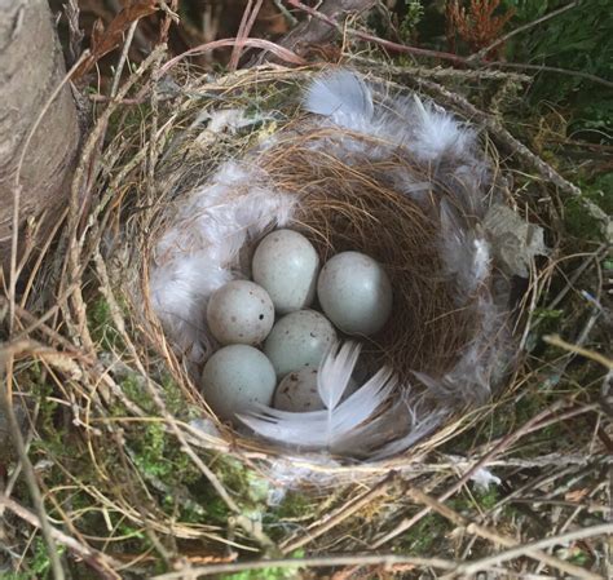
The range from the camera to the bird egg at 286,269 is thirty-one centimetres.
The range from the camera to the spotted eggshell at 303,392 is twenty-nine centimetres.
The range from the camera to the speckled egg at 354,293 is thirty-one centimetres.
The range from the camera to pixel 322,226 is thirty-three centimetres.
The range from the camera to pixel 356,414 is twenty-eight centimetres.
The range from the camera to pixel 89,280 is twenty-eight centimetres.
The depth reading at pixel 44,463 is twenty-five centimetres.
